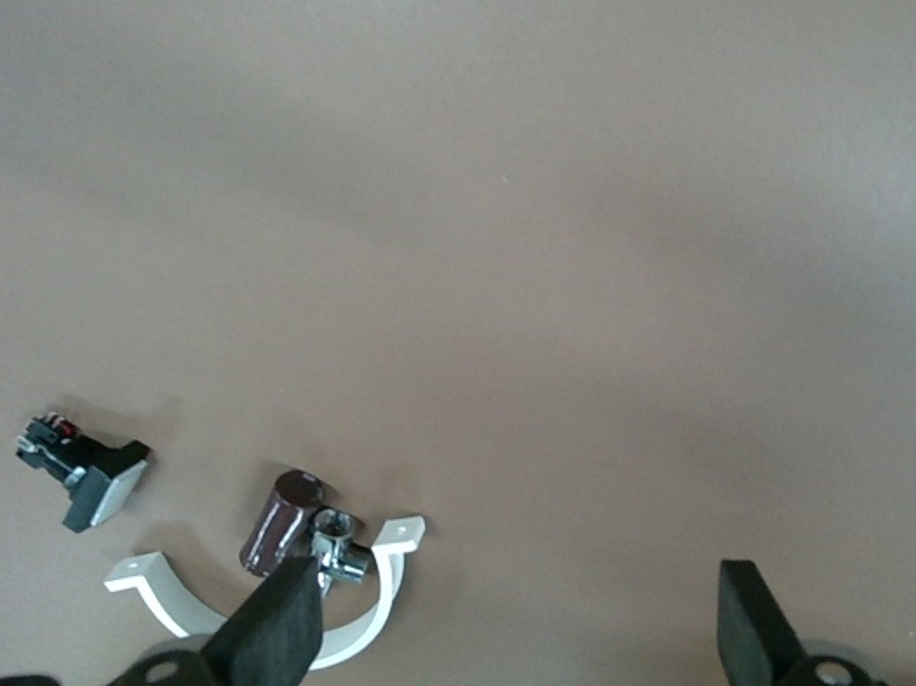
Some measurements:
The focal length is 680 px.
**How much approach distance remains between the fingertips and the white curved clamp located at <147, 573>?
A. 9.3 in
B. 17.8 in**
A. 9.3 in

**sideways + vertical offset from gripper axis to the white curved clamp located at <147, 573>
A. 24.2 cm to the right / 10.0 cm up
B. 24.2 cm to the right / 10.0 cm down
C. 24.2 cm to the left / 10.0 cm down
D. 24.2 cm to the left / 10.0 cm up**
C. 24.2 cm to the left / 10.0 cm down

